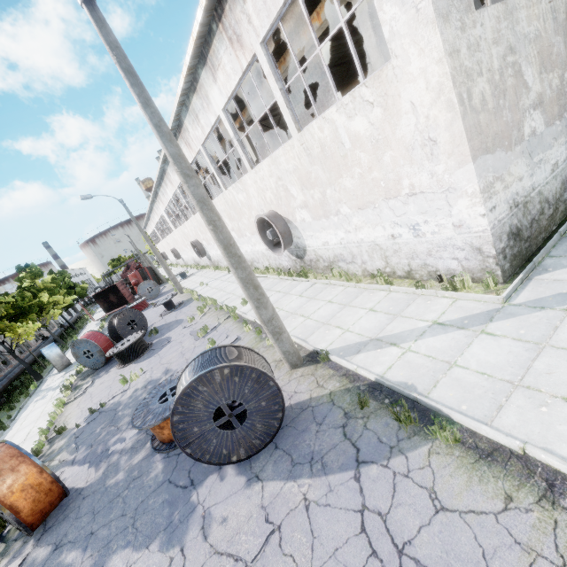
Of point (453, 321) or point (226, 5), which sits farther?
point (226, 5)

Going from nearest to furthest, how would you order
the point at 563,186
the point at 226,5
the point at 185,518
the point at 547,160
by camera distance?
the point at 185,518 → the point at 547,160 → the point at 563,186 → the point at 226,5

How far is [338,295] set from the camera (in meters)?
10.1

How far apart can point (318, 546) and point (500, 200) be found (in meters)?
7.28

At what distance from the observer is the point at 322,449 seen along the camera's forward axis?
4.98 m

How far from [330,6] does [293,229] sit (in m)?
7.47

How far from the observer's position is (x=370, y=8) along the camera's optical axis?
8266 millimetres

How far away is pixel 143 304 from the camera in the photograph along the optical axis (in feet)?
89.7

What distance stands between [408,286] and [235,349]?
5559 mm

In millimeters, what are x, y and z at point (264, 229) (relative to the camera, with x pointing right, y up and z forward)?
(-967, 2766, 14391)

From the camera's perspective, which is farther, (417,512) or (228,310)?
(228,310)

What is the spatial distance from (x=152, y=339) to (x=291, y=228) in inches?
411

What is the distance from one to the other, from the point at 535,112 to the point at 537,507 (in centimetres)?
807

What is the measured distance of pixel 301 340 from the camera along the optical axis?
8.28 m

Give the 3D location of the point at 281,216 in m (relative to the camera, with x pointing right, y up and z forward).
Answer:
(-0.10, 3.03, 12.84)

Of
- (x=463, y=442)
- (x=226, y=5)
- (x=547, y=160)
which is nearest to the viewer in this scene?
(x=463, y=442)

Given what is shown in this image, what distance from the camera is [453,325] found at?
6.16 m

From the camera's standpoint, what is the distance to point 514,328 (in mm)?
5352

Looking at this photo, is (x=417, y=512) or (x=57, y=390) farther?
(x=57, y=390)

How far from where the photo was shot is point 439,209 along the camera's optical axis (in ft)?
22.2

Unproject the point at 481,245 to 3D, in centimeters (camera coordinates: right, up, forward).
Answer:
(450, 86, 645)

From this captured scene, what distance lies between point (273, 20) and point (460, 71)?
5.20m

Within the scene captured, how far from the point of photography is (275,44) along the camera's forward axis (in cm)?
1357
